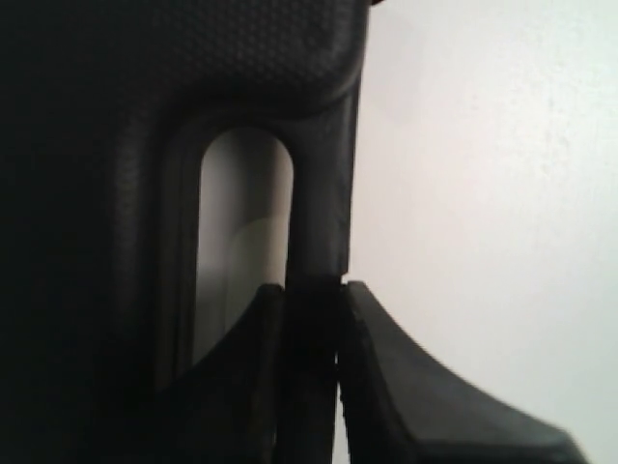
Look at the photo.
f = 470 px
Q: The handle bar located at (x=323, y=193) is how far from the camera? No need to be exact.
A: 11 centimeters
Q: What's the distance from my viewpoint to the surface at (x=586, y=26)? No need to be exact.
A: 14 centimeters
Q: distance from camera to the surface at (x=17, y=137)? No need to be exact.
A: 9 centimeters
Q: Which has the lower depth value, the surface at (x=547, y=25) or the surface at (x=241, y=43)?
A: The surface at (x=241, y=43)
Q: The surface at (x=47, y=298) is how far from the camera? No need to be exact.
A: 9 centimeters
